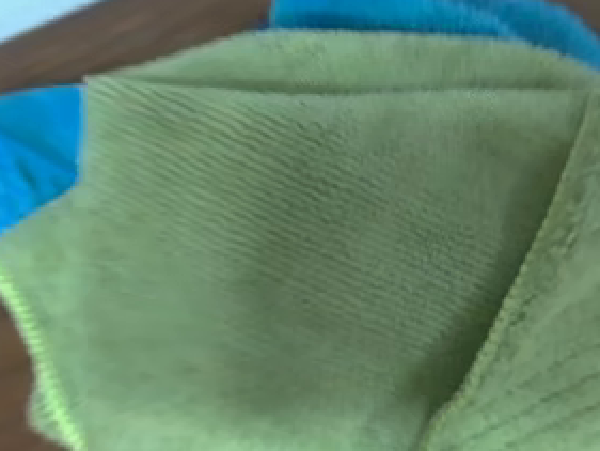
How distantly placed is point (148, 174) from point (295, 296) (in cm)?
5.4

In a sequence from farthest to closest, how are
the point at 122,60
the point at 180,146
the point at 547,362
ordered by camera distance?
1. the point at 122,60
2. the point at 180,146
3. the point at 547,362

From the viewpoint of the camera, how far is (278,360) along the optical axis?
0.179 metres

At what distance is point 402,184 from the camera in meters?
0.177

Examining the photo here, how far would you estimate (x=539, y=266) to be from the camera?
16.2cm

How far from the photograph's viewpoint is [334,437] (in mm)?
174

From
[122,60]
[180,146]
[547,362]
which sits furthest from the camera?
[122,60]

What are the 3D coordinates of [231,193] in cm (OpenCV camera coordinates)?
(-1.8, -0.8, 18.7)

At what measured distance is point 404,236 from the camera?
0.176 meters

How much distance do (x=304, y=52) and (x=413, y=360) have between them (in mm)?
89

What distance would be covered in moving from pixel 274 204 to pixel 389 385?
55 mm

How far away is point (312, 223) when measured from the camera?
18.0 cm

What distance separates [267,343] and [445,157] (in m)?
0.066

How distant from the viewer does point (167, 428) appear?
7.37 inches

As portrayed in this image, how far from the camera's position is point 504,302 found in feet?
0.539

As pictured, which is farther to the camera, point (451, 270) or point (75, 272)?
point (75, 272)

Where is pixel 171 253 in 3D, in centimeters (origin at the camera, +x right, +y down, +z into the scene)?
(-3.4, 0.8, 18.9)

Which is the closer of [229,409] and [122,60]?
[229,409]

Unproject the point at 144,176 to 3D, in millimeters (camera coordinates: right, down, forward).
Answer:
(-42, -13, 194)

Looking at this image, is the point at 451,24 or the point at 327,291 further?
the point at 451,24

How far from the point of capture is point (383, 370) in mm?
172

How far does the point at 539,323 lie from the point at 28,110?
0.548 feet

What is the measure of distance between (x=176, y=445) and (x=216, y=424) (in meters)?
0.013
